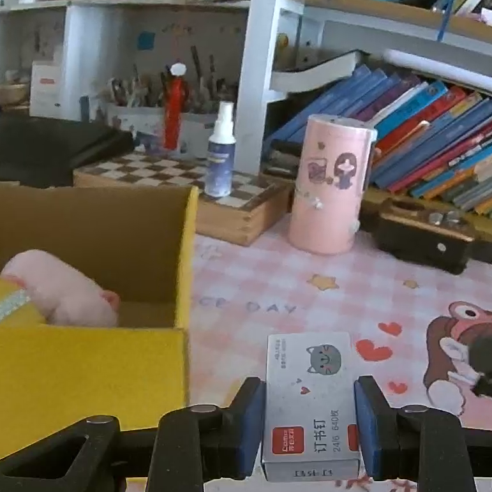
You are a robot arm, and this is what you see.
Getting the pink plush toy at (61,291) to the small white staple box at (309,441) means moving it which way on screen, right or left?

Right.

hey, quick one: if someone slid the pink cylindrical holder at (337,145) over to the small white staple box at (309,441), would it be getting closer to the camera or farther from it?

Closer.

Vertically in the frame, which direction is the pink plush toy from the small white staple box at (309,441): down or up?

Up.

